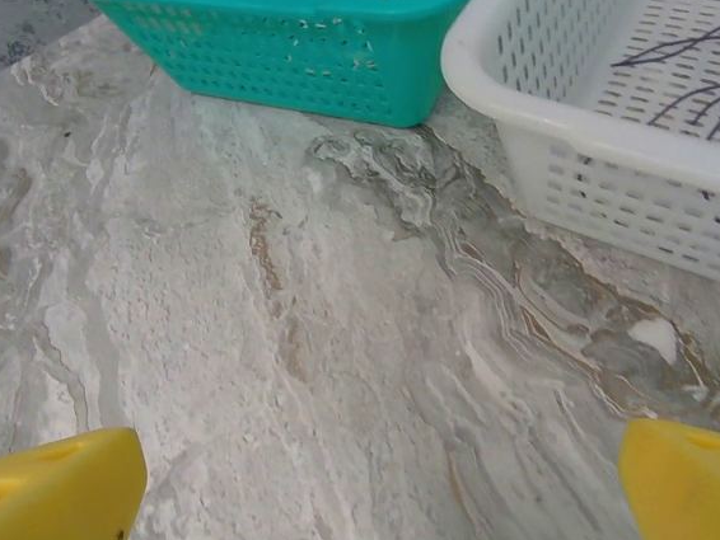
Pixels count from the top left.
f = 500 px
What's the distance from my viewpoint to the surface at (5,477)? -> Approximately 74 millimetres
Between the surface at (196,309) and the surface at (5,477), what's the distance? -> Approximately 200 millimetres
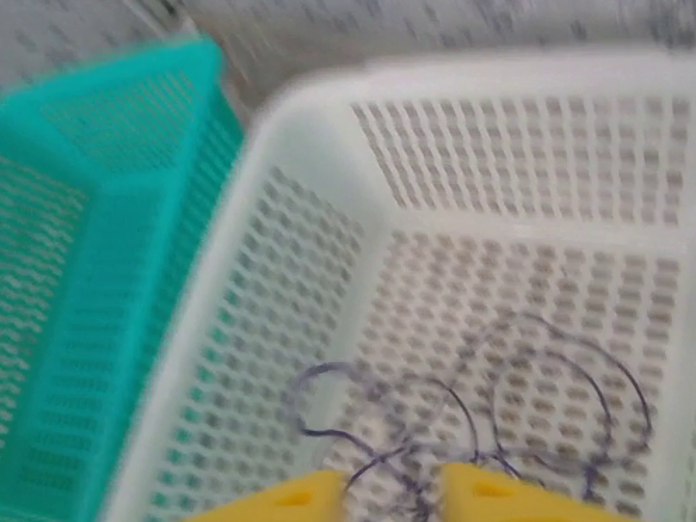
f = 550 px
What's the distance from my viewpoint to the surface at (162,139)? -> Approximately 467 millimetres
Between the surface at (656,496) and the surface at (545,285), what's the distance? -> Approximately 118 millimetres
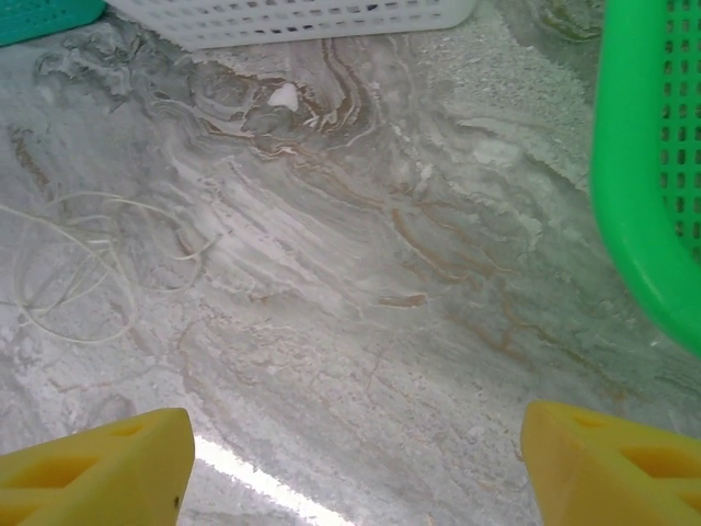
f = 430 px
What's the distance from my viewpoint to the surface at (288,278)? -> Approximately 238 millimetres
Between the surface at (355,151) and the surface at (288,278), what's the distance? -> Approximately 82 millimetres
